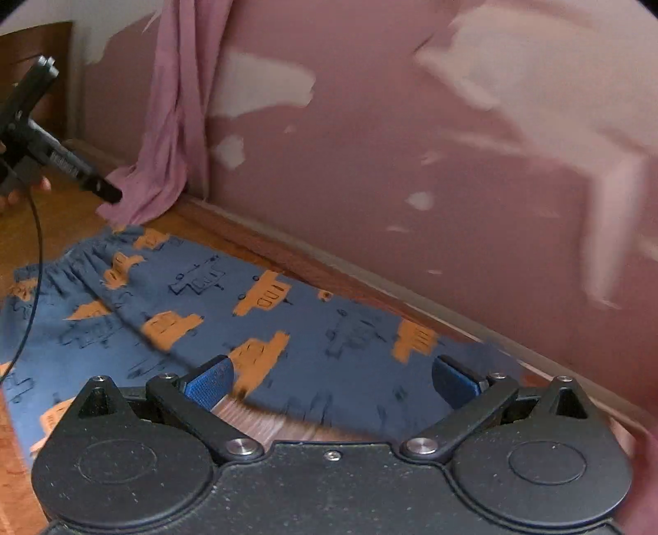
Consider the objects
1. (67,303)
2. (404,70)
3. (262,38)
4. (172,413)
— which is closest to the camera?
(172,413)

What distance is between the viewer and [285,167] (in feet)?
1.612

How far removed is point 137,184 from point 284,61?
34.9cm

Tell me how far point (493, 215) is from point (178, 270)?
0.402m

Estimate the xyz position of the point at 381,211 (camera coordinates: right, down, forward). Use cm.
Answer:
(7.5, -11.0, 43.6)

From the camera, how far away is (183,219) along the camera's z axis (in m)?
0.444

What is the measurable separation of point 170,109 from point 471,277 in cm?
59.7

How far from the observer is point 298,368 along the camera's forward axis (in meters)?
0.261

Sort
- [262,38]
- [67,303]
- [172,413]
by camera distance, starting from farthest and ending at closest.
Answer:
[262,38] → [67,303] → [172,413]

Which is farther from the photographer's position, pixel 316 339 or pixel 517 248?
pixel 517 248

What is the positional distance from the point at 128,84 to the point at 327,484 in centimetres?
107.4

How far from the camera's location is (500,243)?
0.362 meters

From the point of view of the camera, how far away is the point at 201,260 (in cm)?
36.2

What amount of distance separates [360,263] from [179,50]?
537mm

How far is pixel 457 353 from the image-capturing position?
1.001ft

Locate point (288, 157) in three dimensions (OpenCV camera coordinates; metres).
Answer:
(-0.071, -0.217, 0.481)

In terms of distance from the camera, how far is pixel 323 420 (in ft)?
0.735

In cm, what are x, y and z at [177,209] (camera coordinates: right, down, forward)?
(-26.3, -13.3, 47.1)

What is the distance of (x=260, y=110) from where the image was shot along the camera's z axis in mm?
471

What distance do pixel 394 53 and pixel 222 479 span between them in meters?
0.466

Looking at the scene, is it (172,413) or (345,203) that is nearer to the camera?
(172,413)

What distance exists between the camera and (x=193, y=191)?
1.792ft

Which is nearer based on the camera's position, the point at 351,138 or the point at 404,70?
the point at 404,70
